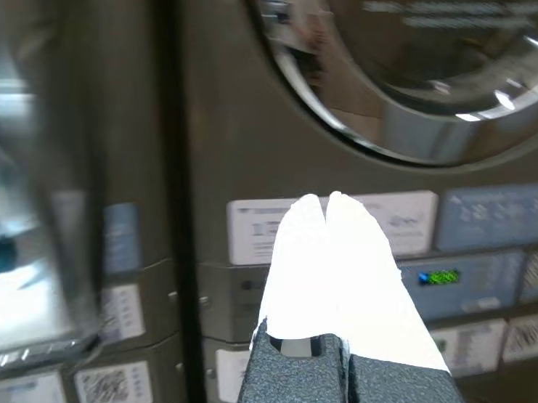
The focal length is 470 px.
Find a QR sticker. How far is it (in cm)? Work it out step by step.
Location: (114, 387)
Endpoints: (79, 396), (149, 382)
Apparent size = √((149 − 79)² + (396 − 382)²) = 71 px
Actual size ≈ 10.3 cm
Depth = focal length × actual size ÷ apparent size = 470 × 10.3 ÷ 71 = 68.2 cm
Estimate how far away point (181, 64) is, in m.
0.566
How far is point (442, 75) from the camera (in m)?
0.608
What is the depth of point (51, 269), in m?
0.605
